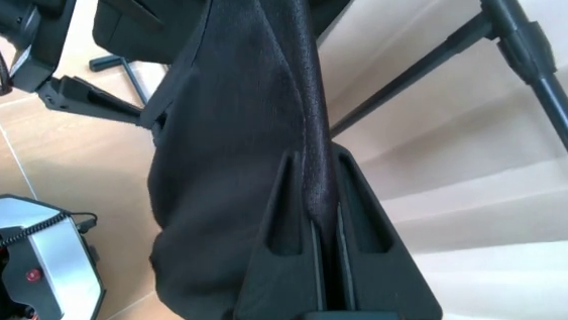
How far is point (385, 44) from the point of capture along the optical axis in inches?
27.63

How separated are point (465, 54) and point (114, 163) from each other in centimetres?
112.2

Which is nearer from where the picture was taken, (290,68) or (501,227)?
(290,68)

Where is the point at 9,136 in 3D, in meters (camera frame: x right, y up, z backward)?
(-0.879, 0.075, -1.057)

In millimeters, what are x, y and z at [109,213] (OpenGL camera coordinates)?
(-596, -183, -1122)

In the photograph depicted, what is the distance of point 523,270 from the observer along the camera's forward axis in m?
0.62

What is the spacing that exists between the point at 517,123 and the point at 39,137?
1.33 meters

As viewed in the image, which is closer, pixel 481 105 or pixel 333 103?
pixel 481 105

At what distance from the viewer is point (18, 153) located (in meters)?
1.05

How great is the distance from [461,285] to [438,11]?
62.1 cm

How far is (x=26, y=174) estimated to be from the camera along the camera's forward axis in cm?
104.9

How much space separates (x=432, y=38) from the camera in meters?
0.60

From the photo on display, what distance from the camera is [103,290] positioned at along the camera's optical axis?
0.87 metres

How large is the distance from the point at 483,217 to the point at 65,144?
4.126 feet

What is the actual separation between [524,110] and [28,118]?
1371mm

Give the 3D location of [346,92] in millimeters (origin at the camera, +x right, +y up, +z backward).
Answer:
(170, 182, -882)

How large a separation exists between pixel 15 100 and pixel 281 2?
1341mm

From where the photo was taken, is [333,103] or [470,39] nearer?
[470,39]

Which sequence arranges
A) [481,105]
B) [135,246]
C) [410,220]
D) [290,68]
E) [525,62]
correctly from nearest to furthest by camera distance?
[290,68] < [525,62] < [481,105] < [410,220] < [135,246]

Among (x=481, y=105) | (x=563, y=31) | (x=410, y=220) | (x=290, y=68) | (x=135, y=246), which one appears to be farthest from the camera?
(x=135, y=246)

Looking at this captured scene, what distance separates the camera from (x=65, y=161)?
1.11 metres

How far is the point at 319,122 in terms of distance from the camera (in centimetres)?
9.1

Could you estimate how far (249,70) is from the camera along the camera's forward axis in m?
0.13
